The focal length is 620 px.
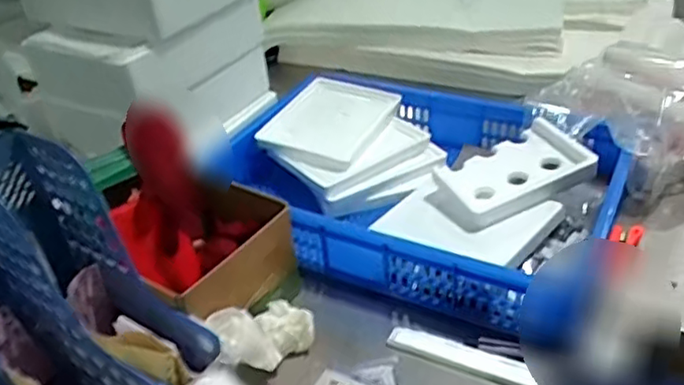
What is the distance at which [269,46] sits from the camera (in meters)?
1.271

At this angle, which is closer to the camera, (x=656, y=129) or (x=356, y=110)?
(x=656, y=129)

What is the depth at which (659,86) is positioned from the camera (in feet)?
3.057

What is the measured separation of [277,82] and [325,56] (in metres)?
0.182

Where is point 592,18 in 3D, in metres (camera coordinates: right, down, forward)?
(0.454, -0.315, 1.134)

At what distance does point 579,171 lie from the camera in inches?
31.06

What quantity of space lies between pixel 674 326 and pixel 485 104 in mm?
386

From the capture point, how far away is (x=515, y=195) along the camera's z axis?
803mm

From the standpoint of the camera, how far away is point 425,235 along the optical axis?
0.855 metres

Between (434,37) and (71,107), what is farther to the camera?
(434,37)

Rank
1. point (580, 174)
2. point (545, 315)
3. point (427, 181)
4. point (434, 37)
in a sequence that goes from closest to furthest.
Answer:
point (545, 315) < point (580, 174) < point (427, 181) < point (434, 37)

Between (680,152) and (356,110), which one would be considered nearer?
(680,152)

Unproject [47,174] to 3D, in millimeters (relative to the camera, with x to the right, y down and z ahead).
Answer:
(-310, -19, 658)

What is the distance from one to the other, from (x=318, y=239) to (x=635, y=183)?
0.450 meters

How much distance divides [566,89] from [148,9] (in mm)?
607

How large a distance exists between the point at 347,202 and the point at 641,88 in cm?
46.4

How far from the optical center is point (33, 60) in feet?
2.889

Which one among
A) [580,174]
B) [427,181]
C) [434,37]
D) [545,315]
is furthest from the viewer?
[434,37]

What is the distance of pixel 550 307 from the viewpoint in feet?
2.313

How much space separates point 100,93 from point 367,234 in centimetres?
41.2

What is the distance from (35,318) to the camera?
0.716 m

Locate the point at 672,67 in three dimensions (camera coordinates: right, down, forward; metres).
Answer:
(0.477, -0.180, 0.901)

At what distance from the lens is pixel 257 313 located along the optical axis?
2.452 feet
